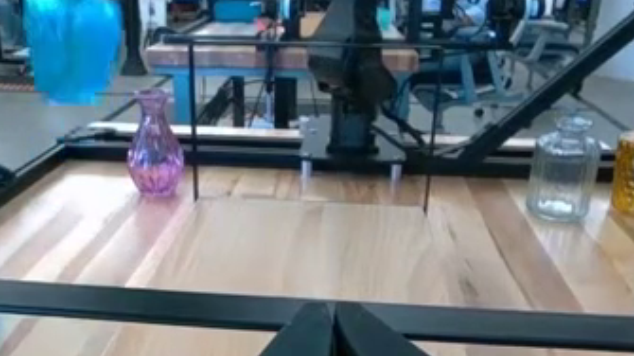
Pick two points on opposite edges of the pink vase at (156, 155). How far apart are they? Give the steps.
Physical size ≈ 11.5 cm
Edges: (156, 89), (156, 197)
Size in the image = 197 - 89 = 108 px
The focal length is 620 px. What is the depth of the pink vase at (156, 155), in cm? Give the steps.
Depth = focal length × physical size / size in the image = 620 × 11.5 / 108 = 66.0 cm
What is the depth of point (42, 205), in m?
0.648
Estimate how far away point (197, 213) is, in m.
0.636
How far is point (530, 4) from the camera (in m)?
1.791
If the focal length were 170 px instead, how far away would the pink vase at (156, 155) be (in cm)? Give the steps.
Depth = focal length × physical size / size in the image = 170 × 11.5 / 108 = 18.1 cm
